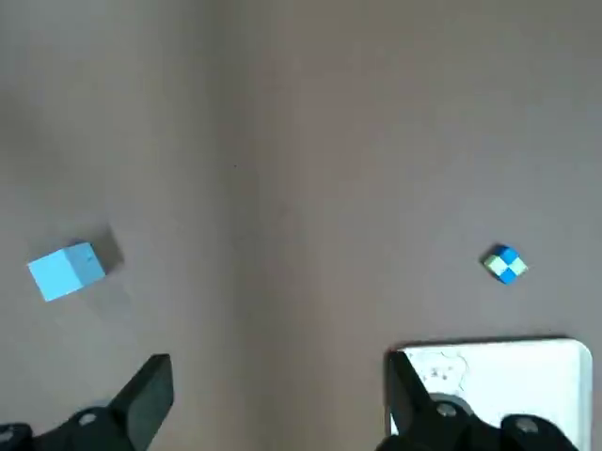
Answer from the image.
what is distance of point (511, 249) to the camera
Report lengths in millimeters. 528 mm or so.
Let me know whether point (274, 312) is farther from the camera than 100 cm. no
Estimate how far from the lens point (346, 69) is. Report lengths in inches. It's roughly 20 in from the lens.
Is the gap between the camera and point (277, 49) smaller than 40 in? yes
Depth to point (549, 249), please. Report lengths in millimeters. Roughly 542 mm.
